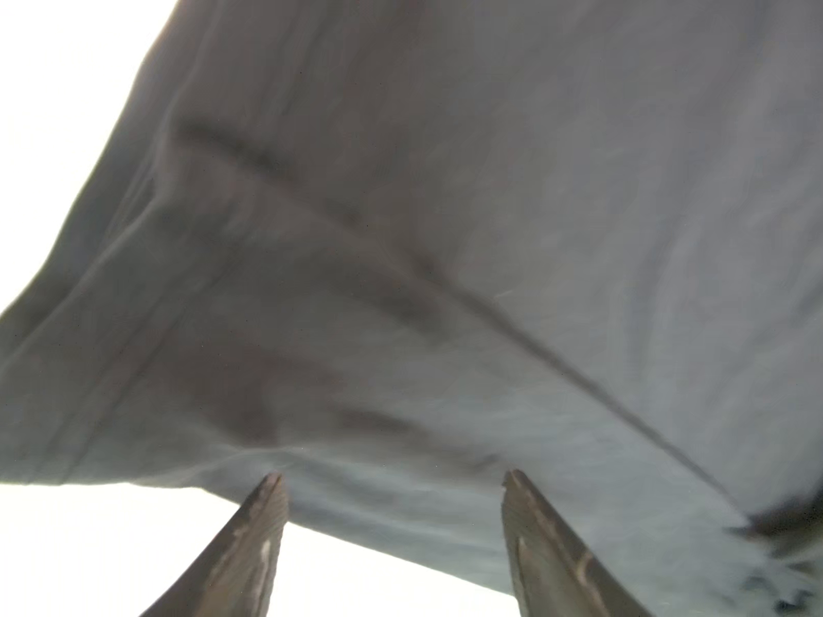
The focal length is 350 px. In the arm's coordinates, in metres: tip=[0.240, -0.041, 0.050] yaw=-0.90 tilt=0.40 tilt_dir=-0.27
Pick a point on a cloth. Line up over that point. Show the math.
Cloth: at (445, 242)
Spot straight below the gripper: (356, 412)
Gap right in the image ≈ 0.035 m
Gap up in the image ≈ 0.060 m
Image right, in the arm's axes = (cos(yaw), sin(yaw)) = (cos(-0.90), sin(-0.90)) = (0.622, -0.783)
Image up, in the arm's axes = (-sin(yaw), cos(yaw)) = (0.783, 0.622)
Move = gap right · image right + gap up · image up = 0.035 · (0.622, -0.783) + 0.060 · (0.783, 0.622) = (0.069, 0.010) m
Goal = tip + move = (0.240, -0.041) + (0.069, 0.010) = (0.309, -0.031) m
Length of the move = √(0.069² + 0.010²) = 0.070 m
Lined up already (within 0.02 m)? 0.070 ≥ 0.02, so no
